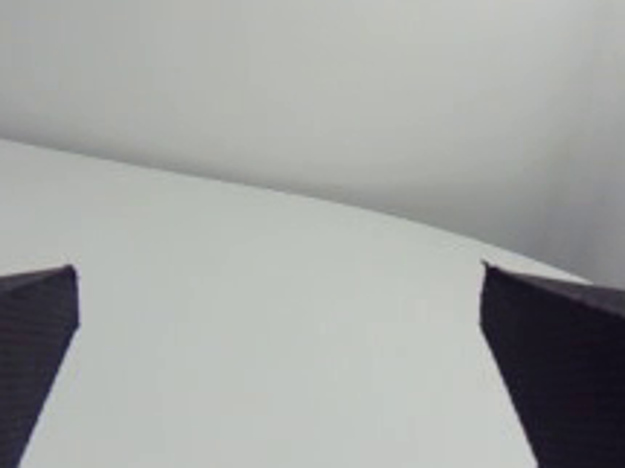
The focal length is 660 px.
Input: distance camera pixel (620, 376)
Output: Its depth is about 7.6 cm.
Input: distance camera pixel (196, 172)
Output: Its depth is about 80.4 cm.
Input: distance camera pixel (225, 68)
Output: Its depth is about 75.5 cm.
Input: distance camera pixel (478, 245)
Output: Its depth is about 76.8 cm.
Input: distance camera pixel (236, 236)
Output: Its depth is about 63.6 cm.
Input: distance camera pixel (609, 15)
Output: Its depth is about 78.8 cm.
